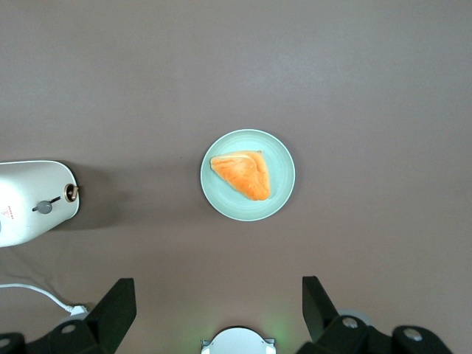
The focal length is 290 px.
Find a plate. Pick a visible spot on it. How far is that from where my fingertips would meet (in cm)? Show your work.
Where the fingertips would meet: at (221, 275), depth ≈ 15.5 cm
Plate: at (222, 195), depth ≈ 62.3 cm
Forward = object depth − fingertip depth = 62.3 − 15.5 = 46.8 cm
Right of the fingertips ≈ -2.7 cm
Down from the fingertips ≈ -1.3 cm
Straight-line distance = √(forward² + right² + down²) = √(46.8² + (-2.7)² + (-1.3)²) = 46.9 cm
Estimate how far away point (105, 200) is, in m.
0.638
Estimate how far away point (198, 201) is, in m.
0.637
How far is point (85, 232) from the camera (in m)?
0.655
